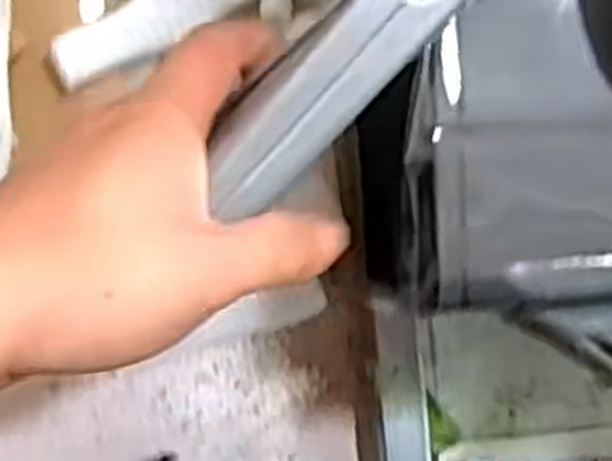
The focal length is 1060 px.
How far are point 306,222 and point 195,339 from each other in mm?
162

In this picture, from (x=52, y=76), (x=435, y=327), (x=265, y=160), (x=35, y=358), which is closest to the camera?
(x=35, y=358)

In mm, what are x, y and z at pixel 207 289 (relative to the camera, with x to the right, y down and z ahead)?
(-25, 15, 265)

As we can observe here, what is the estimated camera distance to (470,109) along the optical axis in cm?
29.7

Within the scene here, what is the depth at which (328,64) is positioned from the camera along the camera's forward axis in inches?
10.70

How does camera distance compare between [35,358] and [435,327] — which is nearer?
[35,358]

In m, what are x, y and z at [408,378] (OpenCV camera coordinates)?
(0.041, 0.059, 0.426)

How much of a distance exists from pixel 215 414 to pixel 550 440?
0.142 metres

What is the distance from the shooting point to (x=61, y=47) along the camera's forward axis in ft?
1.251

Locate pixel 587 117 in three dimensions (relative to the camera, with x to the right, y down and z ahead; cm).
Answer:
(7.8, -3.1, 30.0)

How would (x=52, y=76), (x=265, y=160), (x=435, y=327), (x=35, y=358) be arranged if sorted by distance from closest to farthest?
(x=35, y=358) < (x=265, y=160) < (x=52, y=76) < (x=435, y=327)

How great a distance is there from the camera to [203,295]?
264mm

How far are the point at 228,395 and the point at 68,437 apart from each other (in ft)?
0.224

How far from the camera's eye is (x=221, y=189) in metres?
0.278

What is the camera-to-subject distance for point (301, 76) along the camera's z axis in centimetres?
27.2

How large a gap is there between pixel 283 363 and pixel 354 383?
3.1 centimetres

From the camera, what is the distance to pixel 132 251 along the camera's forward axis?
0.252 m

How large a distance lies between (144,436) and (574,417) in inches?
7.13

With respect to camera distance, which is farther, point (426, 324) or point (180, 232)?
point (426, 324)

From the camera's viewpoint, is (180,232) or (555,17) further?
(555,17)

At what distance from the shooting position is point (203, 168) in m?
0.277

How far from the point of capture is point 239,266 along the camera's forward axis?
269mm

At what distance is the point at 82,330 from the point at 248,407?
203 millimetres
